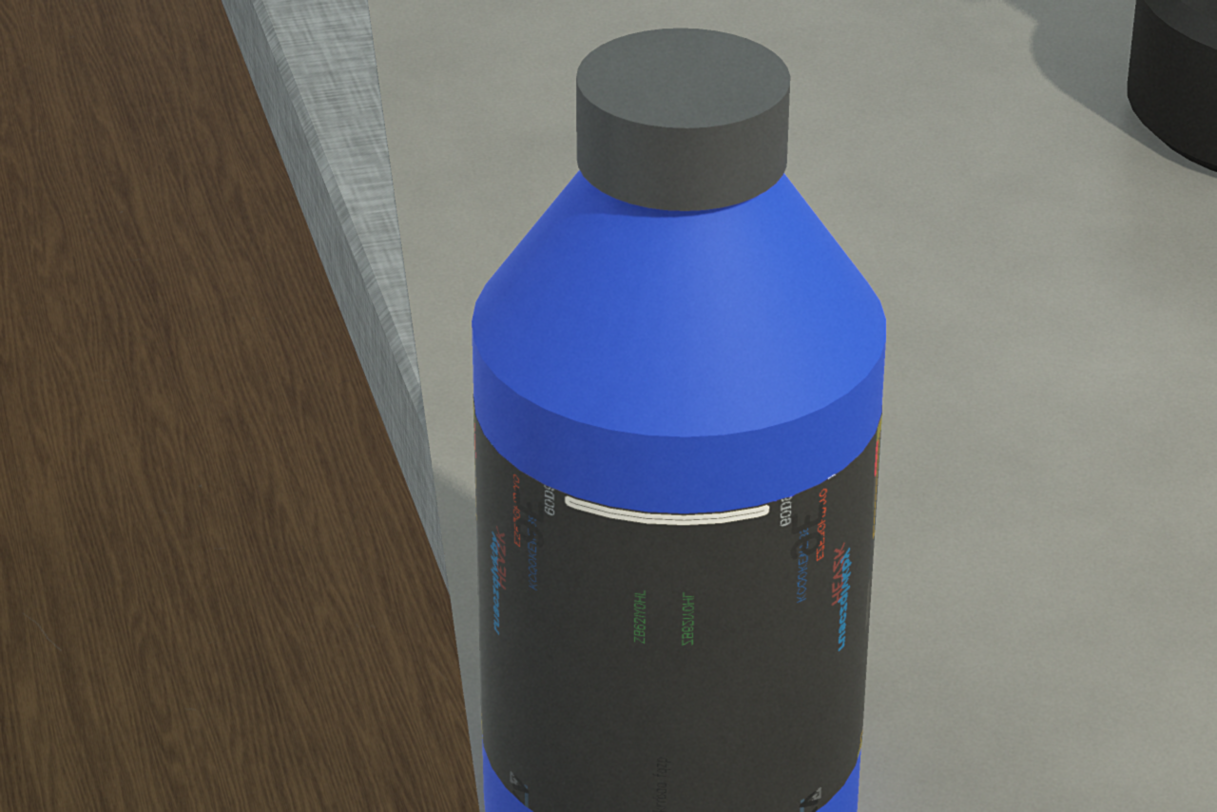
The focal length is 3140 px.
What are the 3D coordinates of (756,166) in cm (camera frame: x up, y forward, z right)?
(3.3, 43.5, 2.0)

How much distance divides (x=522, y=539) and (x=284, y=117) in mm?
293

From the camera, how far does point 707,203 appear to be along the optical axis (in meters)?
0.43

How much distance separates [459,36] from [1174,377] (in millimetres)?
207

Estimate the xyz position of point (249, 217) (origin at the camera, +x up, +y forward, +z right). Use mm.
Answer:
(151, 2505, -286)

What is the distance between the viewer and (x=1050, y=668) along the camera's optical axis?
0.54 meters

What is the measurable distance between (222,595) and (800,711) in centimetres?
164.5

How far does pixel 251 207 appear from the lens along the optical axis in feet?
8.26

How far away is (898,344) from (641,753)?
0.586ft

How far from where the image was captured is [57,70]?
2713mm

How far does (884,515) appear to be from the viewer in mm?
578

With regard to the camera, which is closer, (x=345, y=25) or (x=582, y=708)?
(x=582, y=708)

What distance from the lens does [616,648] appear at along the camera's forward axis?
0.46 m

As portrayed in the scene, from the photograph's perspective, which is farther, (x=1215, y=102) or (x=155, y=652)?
(x=155, y=652)

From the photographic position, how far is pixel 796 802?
0.48 meters

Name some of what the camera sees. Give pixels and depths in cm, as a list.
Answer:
- bottle (676, 459): 43.8 cm

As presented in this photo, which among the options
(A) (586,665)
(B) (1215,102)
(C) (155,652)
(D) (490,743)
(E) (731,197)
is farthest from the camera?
(C) (155,652)

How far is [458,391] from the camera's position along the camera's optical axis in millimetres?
612
